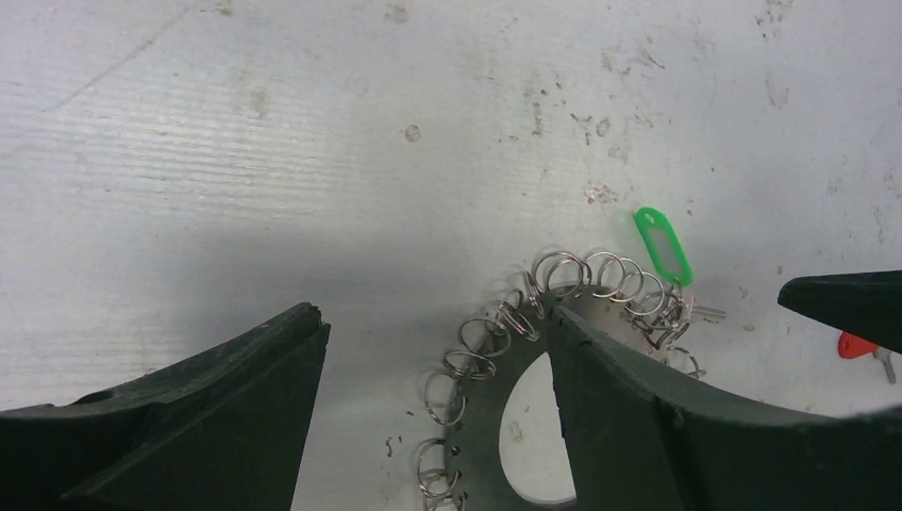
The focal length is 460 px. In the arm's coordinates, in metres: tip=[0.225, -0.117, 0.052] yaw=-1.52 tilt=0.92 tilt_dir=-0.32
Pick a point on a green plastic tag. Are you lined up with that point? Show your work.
Green plastic tag: pixel (655, 229)
Where the gripper would land, going straight down: (391, 298)
Error right in the image ~ 0.142 m
Error up in the image ~ 0.030 m
Image right, in the arm's axes = (cos(yaw), sin(yaw)) = (cos(-1.52), sin(-1.52)) = (0.051, -0.999)
Image up, in the arm's axes = (-sin(yaw), cos(yaw)) = (0.999, 0.051)
Move = error right * image right + error up * image up = 0.142 * (0.051, -0.999) + 0.030 * (0.999, 0.051) = (0.037, -0.140) m
New position = tip + move = (0.225, -0.117) + (0.037, -0.140) = (0.262, -0.257) m
Length of the move = sqrt(0.037**2 + (-0.140)**2) = 0.145 m
Lined up (within 0.02 m)? 0.145 >= 0.02, so no
